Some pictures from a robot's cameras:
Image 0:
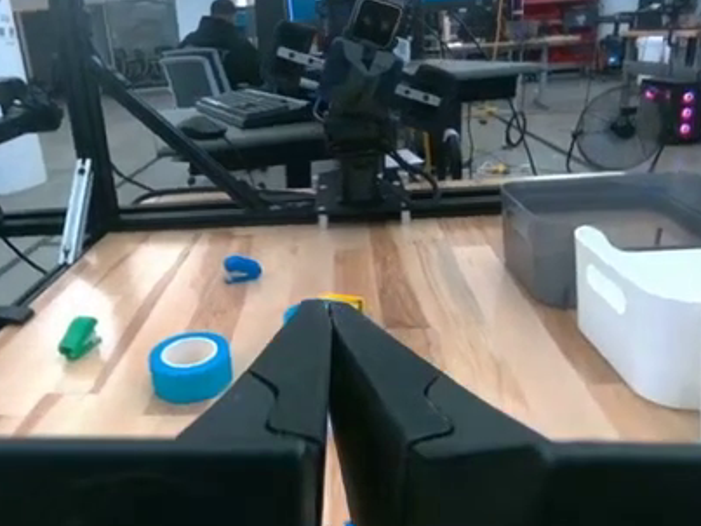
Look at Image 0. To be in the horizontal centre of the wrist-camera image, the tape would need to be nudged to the right.
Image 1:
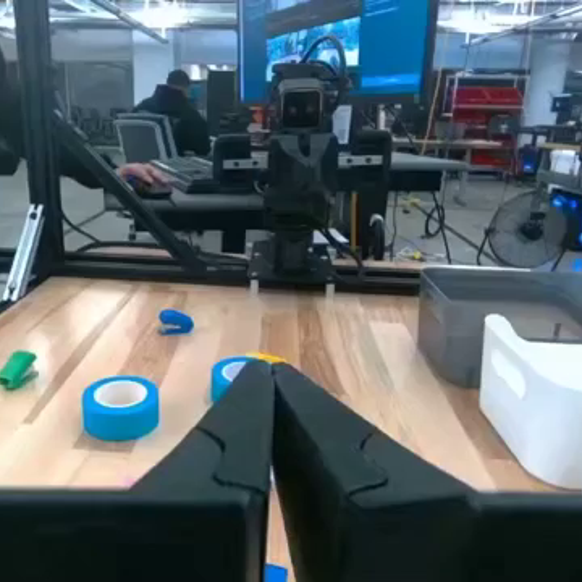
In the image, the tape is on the left.
